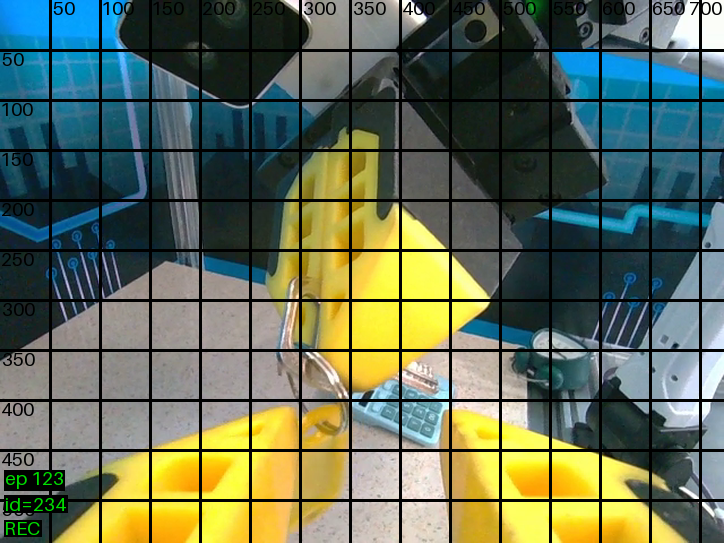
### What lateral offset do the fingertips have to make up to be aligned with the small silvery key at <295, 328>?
0.017 metres to the left

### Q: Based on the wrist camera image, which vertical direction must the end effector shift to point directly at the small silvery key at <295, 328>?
up

